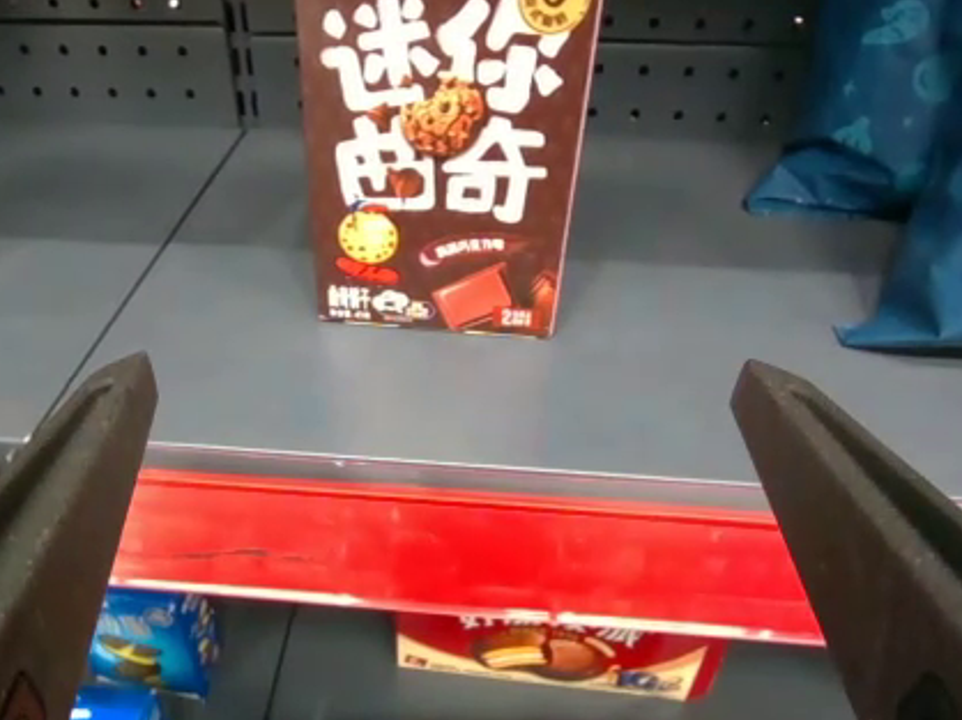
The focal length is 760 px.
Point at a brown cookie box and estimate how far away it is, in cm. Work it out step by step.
Position in the image: (447, 150)
Edges: (309, 163), (576, 163)
Size in pixels = 576 - 309 = 267 px
Actual size ~ 9.0 cm
Distance from the camera = focal length * actual size / size in pixels = 760 * 9.0 / 267 = 25.6 cm
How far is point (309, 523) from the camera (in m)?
0.239
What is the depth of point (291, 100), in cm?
46.4
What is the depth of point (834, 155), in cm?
37.1
